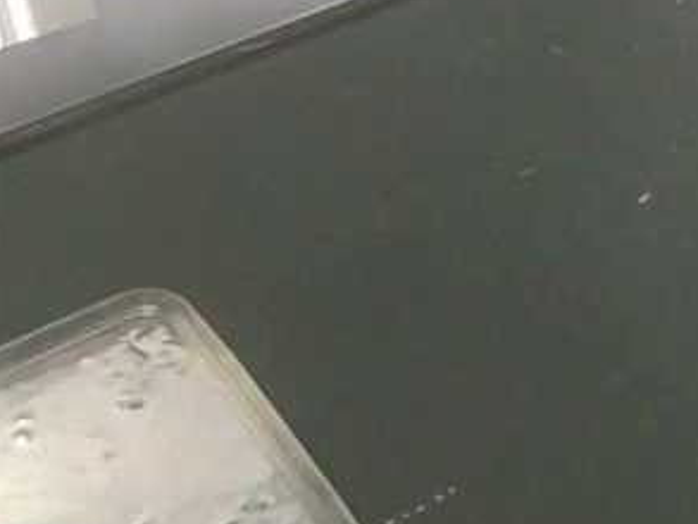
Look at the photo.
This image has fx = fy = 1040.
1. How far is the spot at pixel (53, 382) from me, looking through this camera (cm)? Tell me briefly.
Looks like 39.7 cm.
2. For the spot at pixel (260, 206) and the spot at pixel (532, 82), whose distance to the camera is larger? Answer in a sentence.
The spot at pixel (532, 82) is farther.
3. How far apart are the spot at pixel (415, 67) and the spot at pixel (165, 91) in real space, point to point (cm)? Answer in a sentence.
The distance is about 13.2 cm.
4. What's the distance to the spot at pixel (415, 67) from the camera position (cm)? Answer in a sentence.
I'd estimate 54.6 cm.
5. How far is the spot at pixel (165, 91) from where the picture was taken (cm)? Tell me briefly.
Estimated at 52.3 cm.
